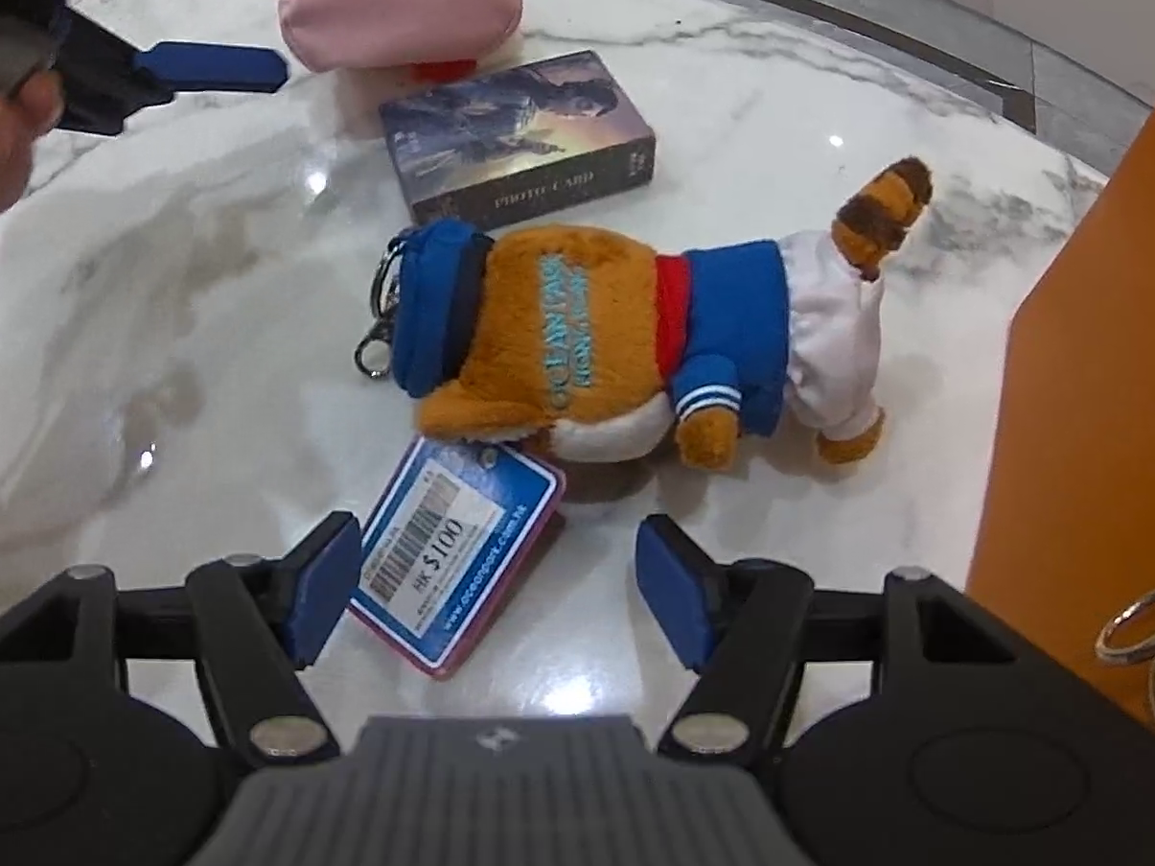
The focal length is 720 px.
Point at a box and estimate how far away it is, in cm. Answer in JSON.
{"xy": [524, 135], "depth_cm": 23.9}
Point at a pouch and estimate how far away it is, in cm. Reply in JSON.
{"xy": [409, 6], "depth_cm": 23.6}
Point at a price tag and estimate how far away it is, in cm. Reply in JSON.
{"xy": [457, 557], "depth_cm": 17.0}
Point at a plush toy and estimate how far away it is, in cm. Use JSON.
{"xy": [630, 337], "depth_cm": 16.3}
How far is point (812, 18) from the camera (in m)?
0.958
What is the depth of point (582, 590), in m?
0.185
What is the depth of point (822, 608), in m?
0.088
